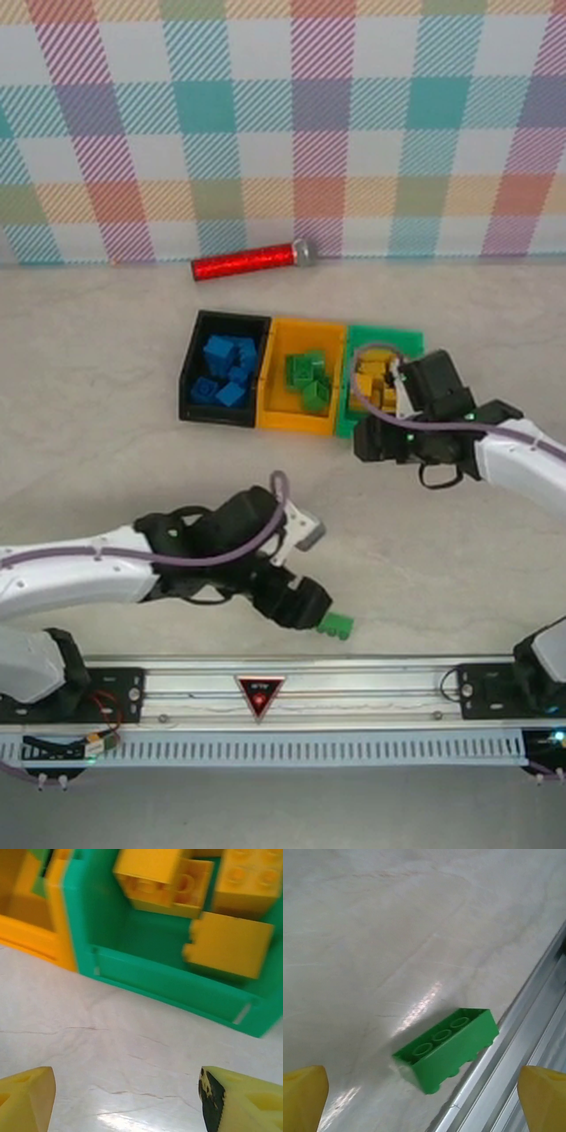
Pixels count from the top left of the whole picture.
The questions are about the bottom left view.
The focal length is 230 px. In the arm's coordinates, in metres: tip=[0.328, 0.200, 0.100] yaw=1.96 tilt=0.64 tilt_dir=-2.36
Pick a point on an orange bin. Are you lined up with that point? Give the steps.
Orange bin: pixel (8, 920)
Going straight down, the gripper lands at: (156, 1051)
Gap right in the picture ≈ -0.099 m
Gap up in the picture ≈ 0.096 m
Picture right, in the arm's axes = (cos(yaw), sin(yaw)) = (cos(1.96), sin(1.96)) = (-0.379, 0.925)
Picture up, in the arm's axes = (-sin(yaw), cos(yaw)) = (-0.925, -0.379)
Move = gap right × picture right + gap up × picture up = -0.099 × (-0.379, 0.925) + 0.096 × (-0.925, -0.379) = (-0.051, -0.128) m
New position = tip + move = (0.328, 0.200) + (-0.051, -0.128) = (0.277, 0.072) m
Distance to move = √((-0.051)² + (-0.128)²) = 0.138 m
Lined up (within 0.02 m)? 0.138 ≥ 0.02, so no
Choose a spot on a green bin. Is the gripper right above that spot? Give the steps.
Green bin: pixel (172, 982)
Going straight down, the gripper lands at: (156, 1051)
Gap right in the picture ≈ 0.017 m
Gap up in the picture ≈ 0.046 m
Picture right, in the arm's axes = (cos(yaw), sin(yaw)) = (cos(1.96), sin(1.96)) = (-0.379, 0.925)
Picture up, in the arm's axes = (-sin(yaw), cos(yaw)) = (-0.925, -0.379)
Move = gap right × picture right + gap up × picture up = 0.017 × (-0.379, 0.925) + 0.046 × (-0.925, -0.379) = (-0.049, -0.002) m
New position = tip + move = (0.328, 0.200) + (-0.049, -0.002) = (0.279, 0.198) m
Distance to move = √((-0.049)² + (-0.002)²) = 0.049 m
Lined up (within 0.02 m)? 0.049 ≥ 0.02, so no
